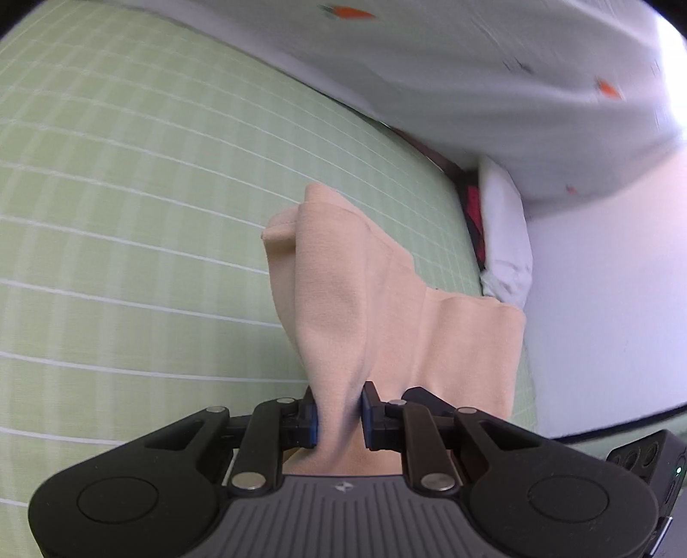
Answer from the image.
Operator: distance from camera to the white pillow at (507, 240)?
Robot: Around 64.3 centimeters.
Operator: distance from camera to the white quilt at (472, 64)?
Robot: Around 35.0 centimeters.
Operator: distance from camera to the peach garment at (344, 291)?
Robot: Around 12.6 centimeters.
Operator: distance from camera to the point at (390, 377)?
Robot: Around 16.3 centimeters.
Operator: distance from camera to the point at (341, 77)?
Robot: Around 41.1 centimeters.
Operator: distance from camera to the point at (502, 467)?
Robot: Around 6.2 centimeters.
